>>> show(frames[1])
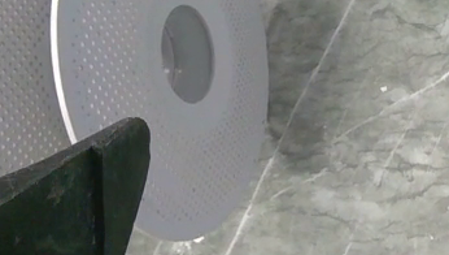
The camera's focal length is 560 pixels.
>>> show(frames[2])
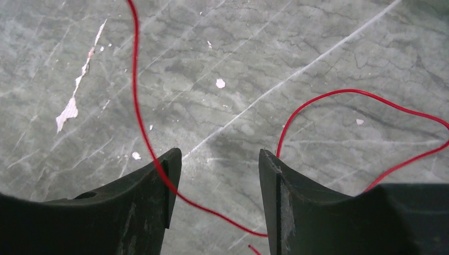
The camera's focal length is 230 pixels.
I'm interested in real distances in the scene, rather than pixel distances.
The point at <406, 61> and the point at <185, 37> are 14.9 cm apart.
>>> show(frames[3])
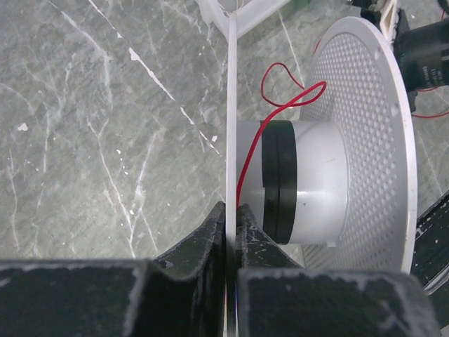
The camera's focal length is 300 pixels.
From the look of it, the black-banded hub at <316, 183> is 15.6 cm from the camera.
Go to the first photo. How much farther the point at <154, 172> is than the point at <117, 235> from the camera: 14.7 cm.
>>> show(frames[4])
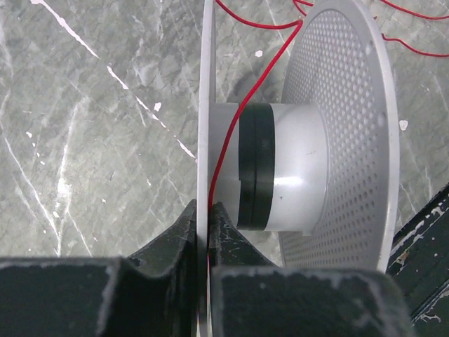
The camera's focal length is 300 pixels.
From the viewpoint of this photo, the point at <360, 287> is 3.3 cm away.
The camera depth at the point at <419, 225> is 30.0 cm.
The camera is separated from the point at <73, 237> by 29.2 cm.
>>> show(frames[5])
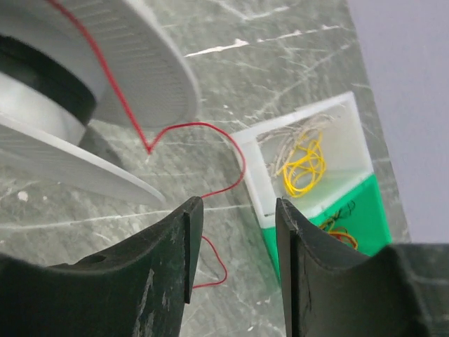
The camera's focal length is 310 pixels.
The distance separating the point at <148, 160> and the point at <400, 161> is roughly 50.0 cm.
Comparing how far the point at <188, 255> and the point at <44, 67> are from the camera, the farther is the point at <44, 67>.
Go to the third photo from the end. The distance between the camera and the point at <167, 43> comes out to 43.0 cm.
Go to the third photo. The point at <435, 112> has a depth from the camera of 39.3 cm.
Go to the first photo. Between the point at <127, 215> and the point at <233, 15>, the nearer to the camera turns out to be the point at <127, 215>.
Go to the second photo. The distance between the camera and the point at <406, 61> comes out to 13.9 cm.
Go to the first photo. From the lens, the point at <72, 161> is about 11.4 cm away.
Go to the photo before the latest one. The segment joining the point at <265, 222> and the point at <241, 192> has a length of 2.4 cm.
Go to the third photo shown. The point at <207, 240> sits 9.3 cm from the camera.
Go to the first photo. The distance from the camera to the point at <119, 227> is 13.6 cm.
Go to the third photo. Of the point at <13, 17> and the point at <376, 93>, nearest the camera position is the point at <376, 93>.
